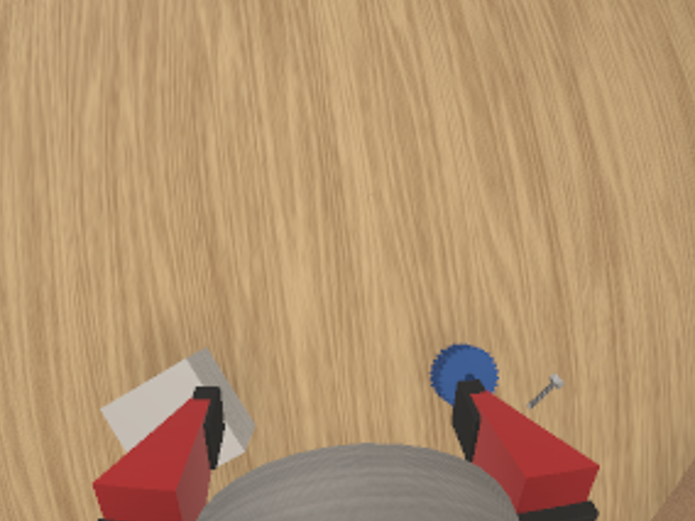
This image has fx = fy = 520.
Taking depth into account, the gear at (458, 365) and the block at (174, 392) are 5.6 inches apart.
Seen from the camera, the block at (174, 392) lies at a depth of 8.9 inches.
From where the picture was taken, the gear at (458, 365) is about 10.5 inches away.
